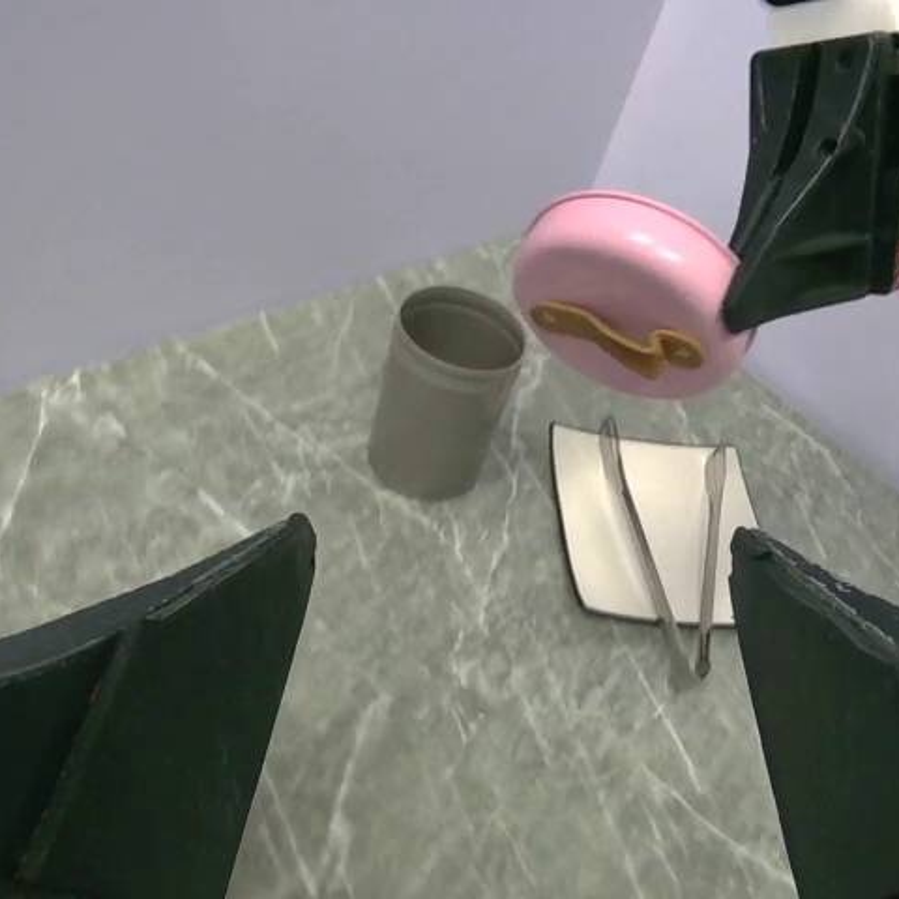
viewer distance to the grey cup	63 cm
the pink lid depth	28 cm
the grey cup real-world length	18 cm
the pink lid span across	10 cm
width (the grey cup)	10 cm
